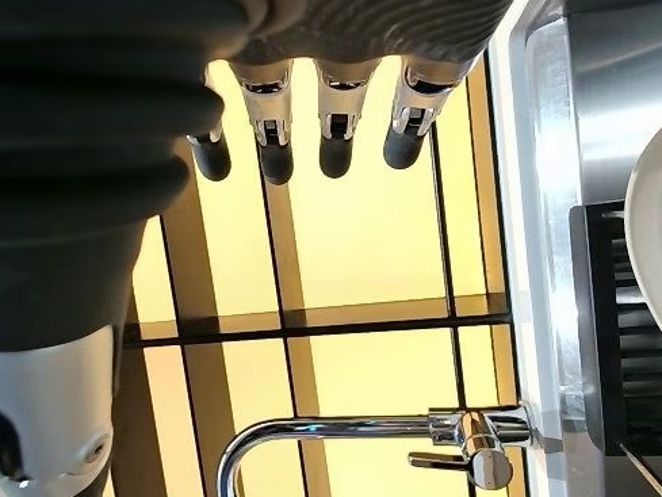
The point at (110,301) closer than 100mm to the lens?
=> yes
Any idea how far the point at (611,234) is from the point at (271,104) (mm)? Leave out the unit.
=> 334
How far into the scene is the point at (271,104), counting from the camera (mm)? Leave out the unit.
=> 145
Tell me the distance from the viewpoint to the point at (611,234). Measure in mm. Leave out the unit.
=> 375
